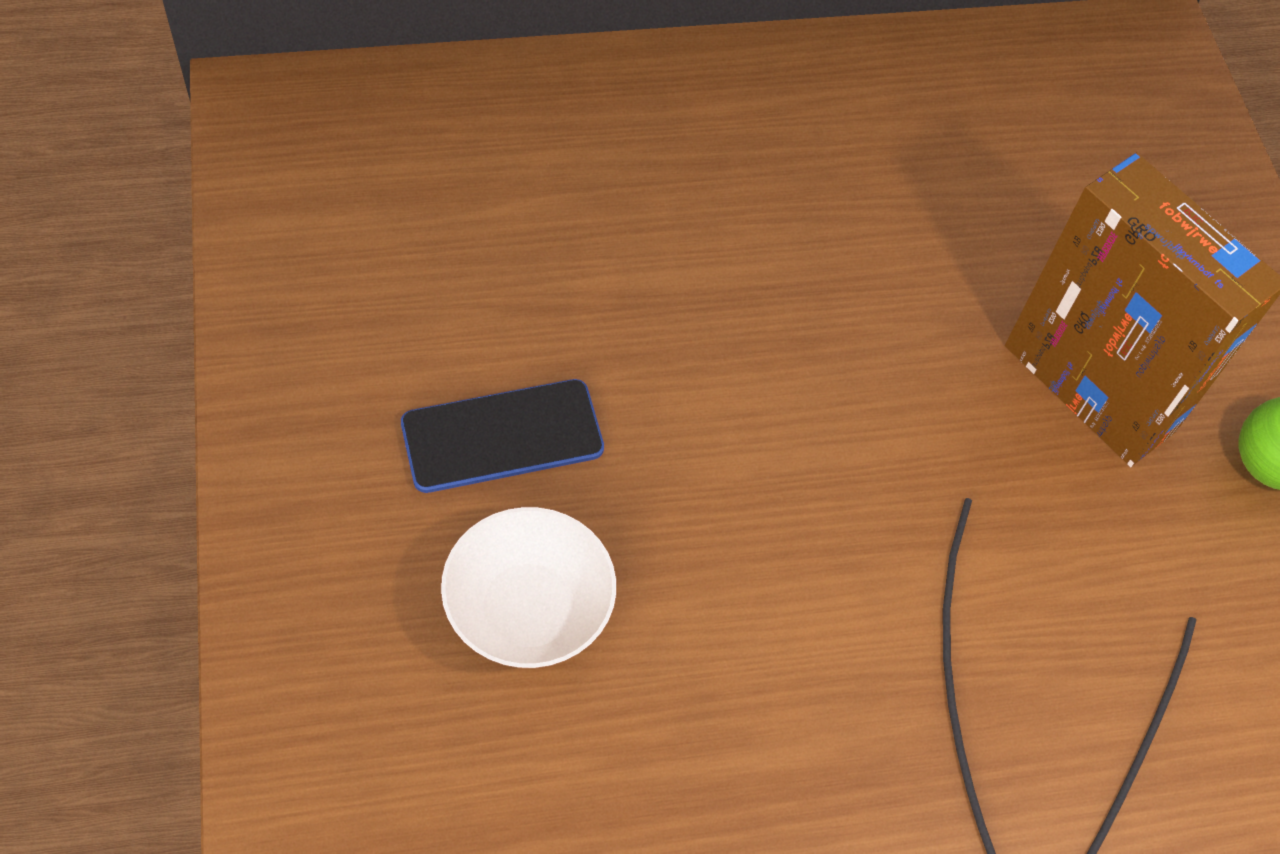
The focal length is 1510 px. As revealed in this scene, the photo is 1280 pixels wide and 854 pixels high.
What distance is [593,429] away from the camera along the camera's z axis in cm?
125.0

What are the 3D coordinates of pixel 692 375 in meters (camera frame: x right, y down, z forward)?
(0.045, -0.044, 1.293)

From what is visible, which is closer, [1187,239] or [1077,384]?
[1187,239]

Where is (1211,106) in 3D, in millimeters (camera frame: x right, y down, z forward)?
(565, -317, 1494)

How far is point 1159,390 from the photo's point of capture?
3.922ft

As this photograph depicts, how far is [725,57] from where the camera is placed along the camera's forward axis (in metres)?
1.48

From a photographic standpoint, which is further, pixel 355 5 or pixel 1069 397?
pixel 355 5

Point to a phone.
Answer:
(501,435)

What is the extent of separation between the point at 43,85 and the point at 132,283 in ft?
1.41

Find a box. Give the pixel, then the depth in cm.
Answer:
(1140, 308), 116.3 cm

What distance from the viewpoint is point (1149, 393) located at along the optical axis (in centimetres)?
120.7

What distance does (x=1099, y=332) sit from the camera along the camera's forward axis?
1.22m

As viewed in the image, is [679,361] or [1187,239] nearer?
[1187,239]

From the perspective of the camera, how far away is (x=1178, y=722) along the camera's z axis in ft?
3.82

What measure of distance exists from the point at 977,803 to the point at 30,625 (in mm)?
1343

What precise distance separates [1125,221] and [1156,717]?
380 mm

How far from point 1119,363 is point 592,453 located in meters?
0.43

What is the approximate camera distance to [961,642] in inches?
46.71

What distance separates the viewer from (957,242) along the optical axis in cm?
138.6
